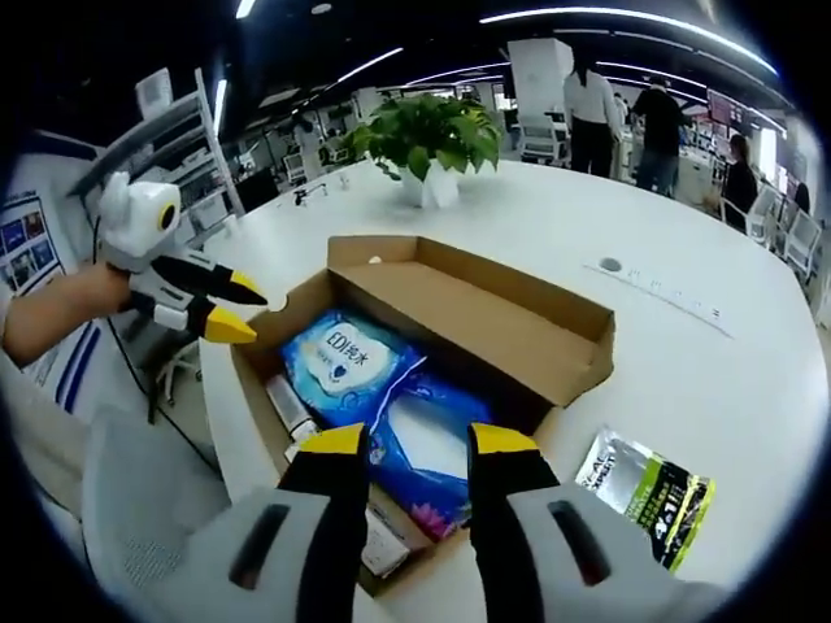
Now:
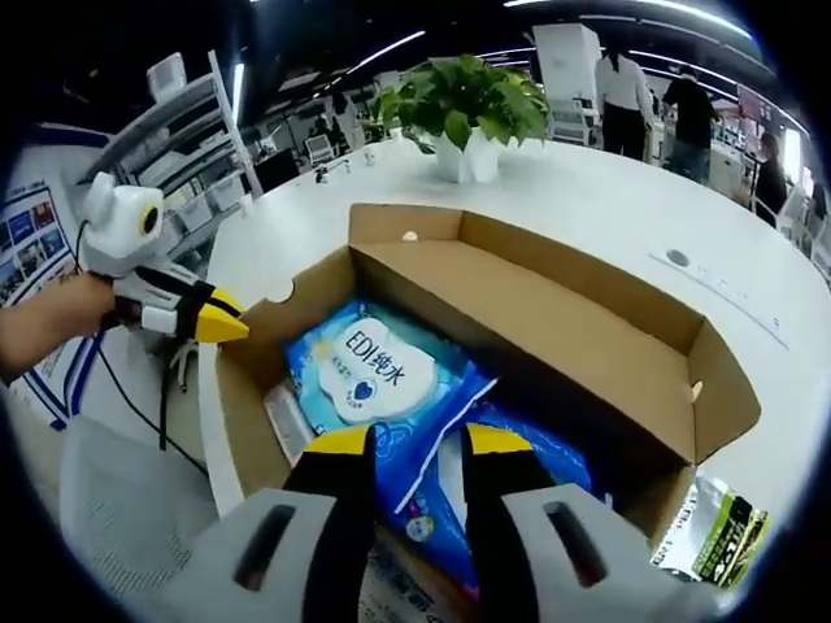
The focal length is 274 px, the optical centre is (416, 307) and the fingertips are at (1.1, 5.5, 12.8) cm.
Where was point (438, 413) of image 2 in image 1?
[389, 380]
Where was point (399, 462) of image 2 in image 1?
[364, 414]
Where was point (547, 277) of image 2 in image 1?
[483, 288]
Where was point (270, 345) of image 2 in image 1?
[269, 347]
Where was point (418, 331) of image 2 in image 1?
[378, 330]
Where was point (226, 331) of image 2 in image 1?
[234, 335]
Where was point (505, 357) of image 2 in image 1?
[435, 345]
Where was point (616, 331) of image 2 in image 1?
[535, 327]
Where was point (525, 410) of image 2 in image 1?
[447, 378]
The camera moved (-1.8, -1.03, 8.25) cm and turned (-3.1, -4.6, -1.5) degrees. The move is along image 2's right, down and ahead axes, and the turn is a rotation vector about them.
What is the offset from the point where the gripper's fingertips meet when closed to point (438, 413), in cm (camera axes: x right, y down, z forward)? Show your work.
Match in image 1: (389, 380)
Lens distortion: small
With the camera's turn undone = (389, 380) rotated by (3.1, 4.6, 1.5) degrees = (410, 364)
Parallax in y = 364 - 413 = -49 px
Pixels from centre = 364 - 307 = 57 px
Depth = (focal length × move down - pixels from centre × move ahead) / parallax = (274 × (-1.03) - 57 × 8.25) / (-49) = (-282.22 - 470.25) / (-49) = -752.47 / (-49) = 15.4 cm
Right of the camera ≈ 1.3 cm
Down from the camera ≈ 6.3 cm
Offset = (right, down, depth) - fingertips = (1.3, 6.3, 15.4) - (1.1, 5.5, 12.8) = (0.2, 0.8, 2.6) cm
Between the fingers? no
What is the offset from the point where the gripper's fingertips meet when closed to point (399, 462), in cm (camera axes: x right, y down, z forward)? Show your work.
Match in image 1: (364, 414)
Lens distortion: too large to triangulate
Estimated depth ≈ 13.4 cm
Right of the camera ≈ -0.9 cm
Down from the camera ≈ 8.6 cm
Offset = (right, down, depth) - fingertips = (-0.9, 8.6, 13.4) - (1.1, 5.5, 12.8) = (-2.0, 3.1, 0.6) cm
Between the fingers? no
